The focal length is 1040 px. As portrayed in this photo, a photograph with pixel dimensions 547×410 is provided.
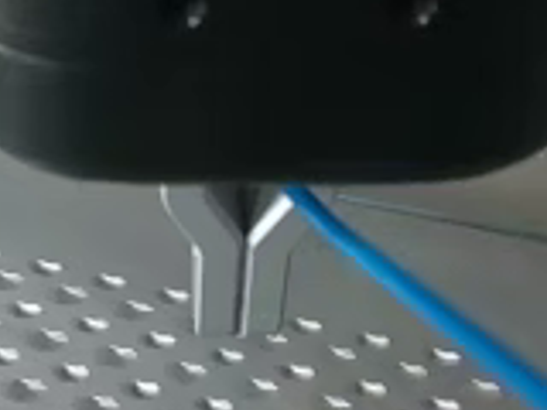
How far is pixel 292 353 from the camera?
296 millimetres

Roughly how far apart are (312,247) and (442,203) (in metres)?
0.056

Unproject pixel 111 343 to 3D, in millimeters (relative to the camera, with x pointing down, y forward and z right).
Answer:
(39, 288, -46)

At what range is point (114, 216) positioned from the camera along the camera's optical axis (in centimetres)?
33.5

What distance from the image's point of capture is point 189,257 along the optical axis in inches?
12.76

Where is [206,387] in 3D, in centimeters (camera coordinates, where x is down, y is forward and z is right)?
(5.0, 28.0, -1.8)

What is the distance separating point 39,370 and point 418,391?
10.5 cm

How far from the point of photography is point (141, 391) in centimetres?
27.9

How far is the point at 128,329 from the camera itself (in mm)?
293

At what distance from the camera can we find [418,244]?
34.7 centimetres

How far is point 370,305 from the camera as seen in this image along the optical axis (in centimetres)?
31.8

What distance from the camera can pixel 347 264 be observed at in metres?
0.332

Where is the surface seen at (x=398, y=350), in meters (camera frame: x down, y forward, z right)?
(0.042, 0.304, 0.036)

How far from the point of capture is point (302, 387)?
286 mm
